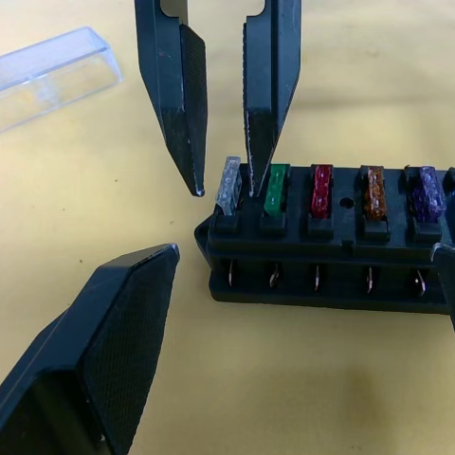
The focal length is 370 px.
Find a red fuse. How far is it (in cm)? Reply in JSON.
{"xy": [319, 208], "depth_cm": 12.3}
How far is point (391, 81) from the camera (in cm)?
21.1
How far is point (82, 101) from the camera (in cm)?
21.4
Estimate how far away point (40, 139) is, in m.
0.198
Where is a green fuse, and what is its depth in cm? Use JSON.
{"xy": [273, 201], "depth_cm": 12.6}
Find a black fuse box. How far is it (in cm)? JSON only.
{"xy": [294, 258], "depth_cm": 12.4}
